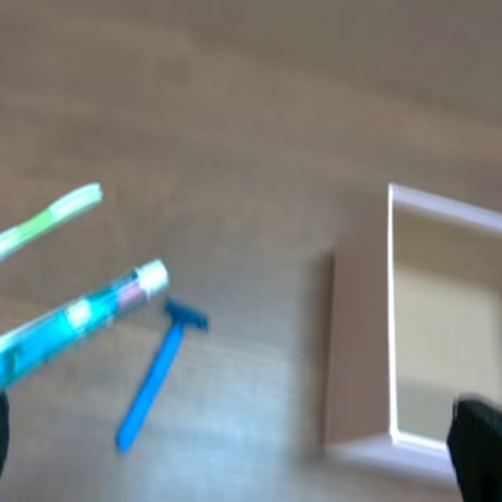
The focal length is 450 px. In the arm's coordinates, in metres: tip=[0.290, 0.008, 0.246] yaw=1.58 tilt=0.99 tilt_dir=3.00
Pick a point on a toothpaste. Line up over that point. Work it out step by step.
Toothpaste: pixel (70, 324)
Where the gripper would land: (146, 476)
Error right in the image: about -0.067 m
Error up in the image: about 0.101 m
Image right, in the arm's axes = (cos(yaw), sin(yaw)) = (cos(1.58), sin(1.58)) = (-0.009, 1.000)
Image up, in the arm's axes = (-sin(yaw), cos(yaw)) = (-1.000, -0.009)
Move = error right * image right + error up * image up = -0.067 * (-0.009, 1.000) + 0.101 * (-1.000, -0.009) = (-0.100, -0.068) m
Target = tip + move = (0.290, 0.008) + (-0.100, -0.068) = (0.190, -0.060) m
Distance to move = sqrt((-0.100)^2 + (-0.068)^2) = 0.121 m
Already lined up (within 0.02 m)? 0.121 >= 0.02, so no
